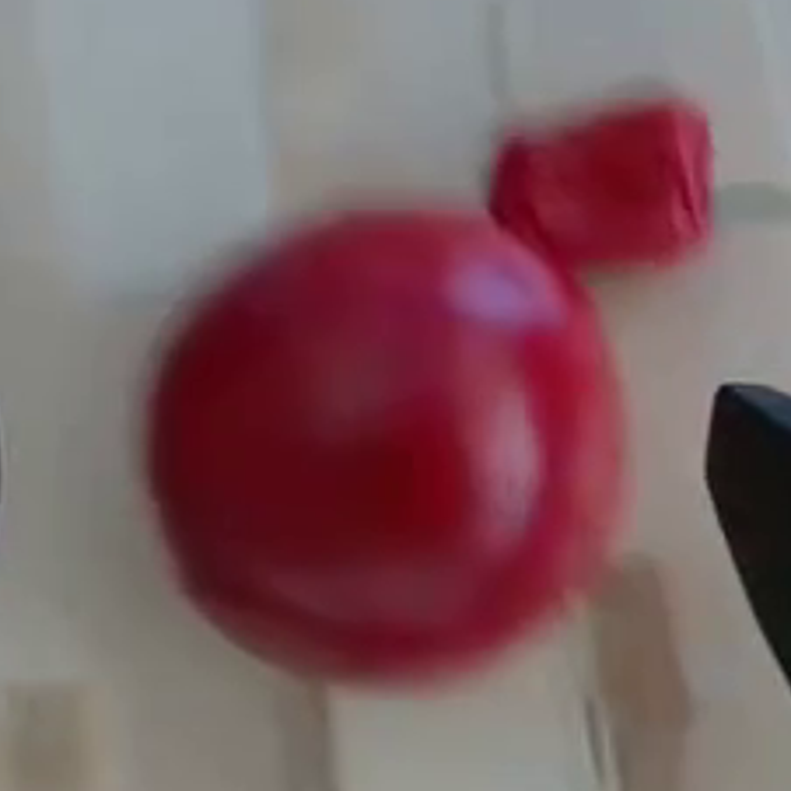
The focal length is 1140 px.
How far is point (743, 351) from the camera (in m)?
0.183
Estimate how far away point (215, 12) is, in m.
0.208
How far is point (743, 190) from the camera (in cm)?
18.7
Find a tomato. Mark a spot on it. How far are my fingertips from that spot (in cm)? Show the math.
Where the fingertips would meet: pixel (373, 437), depth: about 10.9 cm
Tomato: pixel (390, 477), depth: about 14.1 cm
Forward = object depth - fingertip depth = 14.1 - 10.9 = 3.2 cm
Right of the fingertips: about 0.5 cm
Down from the fingertips: about 1.1 cm
Total distance = sqrt(forward^2 + right^2 + down^2) = sqrt(3.2^2 + 0.5^2 + 1.1^2) = 3.4 cm
